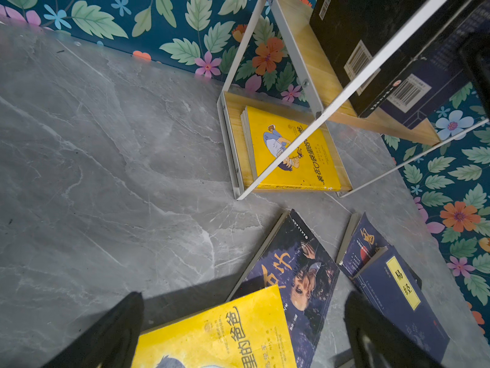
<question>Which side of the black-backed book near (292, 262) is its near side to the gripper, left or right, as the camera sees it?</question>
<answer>left</answer>
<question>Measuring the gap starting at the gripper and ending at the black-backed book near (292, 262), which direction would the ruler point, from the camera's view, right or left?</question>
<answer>right</answer>
